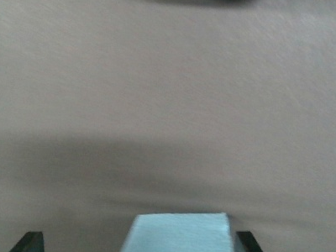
Taking depth into account, pixel 137,202 and pixel 171,6 are 129 millimeters apart.
Taking depth into account, pixel 327,151 and pixel 14,167 are 209 millimeters apart.
Taking depth into account, pixel 236,197 and pixel 115,34 are 132 millimeters apart.
Measured from the camera, pixel 236,197 is 213 millimeters away.
